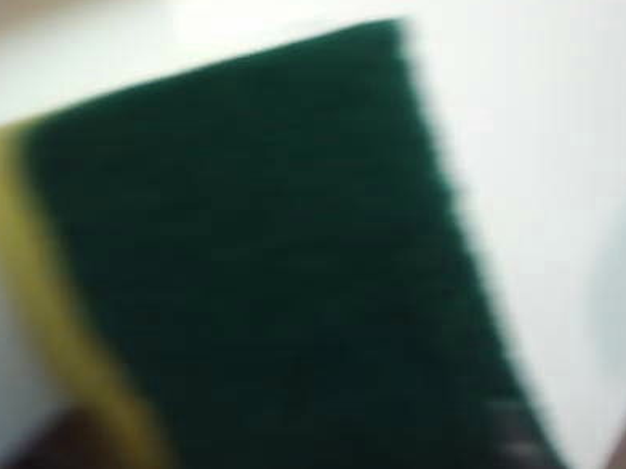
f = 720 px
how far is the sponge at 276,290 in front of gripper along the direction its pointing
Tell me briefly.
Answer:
The gripper's remaining advance to be level with the sponge at 276,290 is 0.9 cm.
